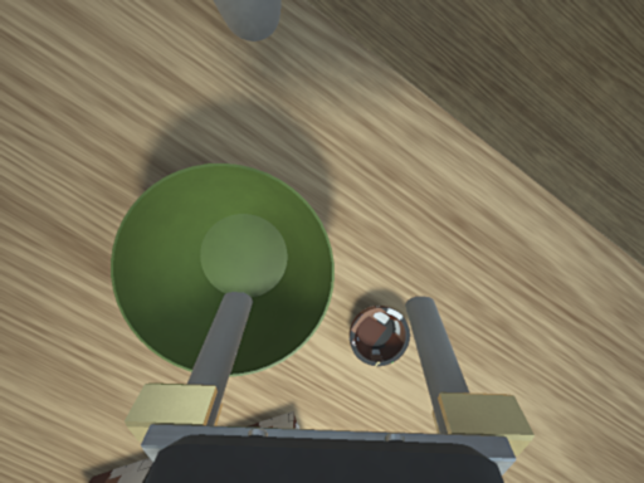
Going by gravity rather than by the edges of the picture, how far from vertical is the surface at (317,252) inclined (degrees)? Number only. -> 23
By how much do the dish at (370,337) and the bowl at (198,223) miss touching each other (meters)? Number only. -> 0.059
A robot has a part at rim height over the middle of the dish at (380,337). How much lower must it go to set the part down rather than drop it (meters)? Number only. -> 0.020
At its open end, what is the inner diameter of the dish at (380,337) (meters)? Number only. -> 0.052
